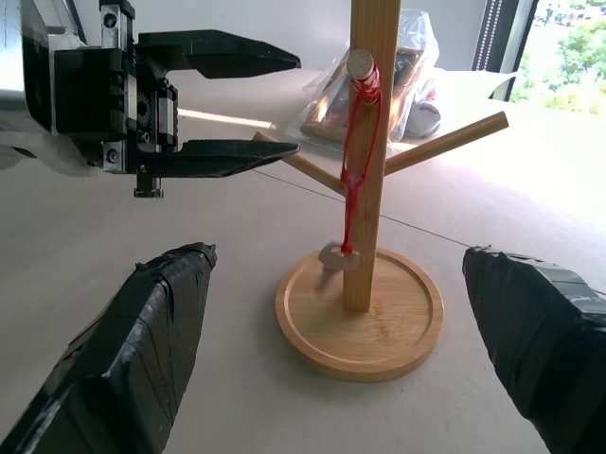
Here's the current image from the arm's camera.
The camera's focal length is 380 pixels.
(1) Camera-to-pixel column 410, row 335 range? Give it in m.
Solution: 0.248
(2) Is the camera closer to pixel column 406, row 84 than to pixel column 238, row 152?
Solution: no
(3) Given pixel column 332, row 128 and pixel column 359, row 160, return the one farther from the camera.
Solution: pixel column 332, row 128
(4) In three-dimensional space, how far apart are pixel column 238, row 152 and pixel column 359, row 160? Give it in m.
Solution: 0.064
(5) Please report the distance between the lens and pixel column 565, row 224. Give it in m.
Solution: 0.344
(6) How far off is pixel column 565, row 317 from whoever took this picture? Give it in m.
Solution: 0.063
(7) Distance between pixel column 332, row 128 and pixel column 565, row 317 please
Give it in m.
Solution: 0.455
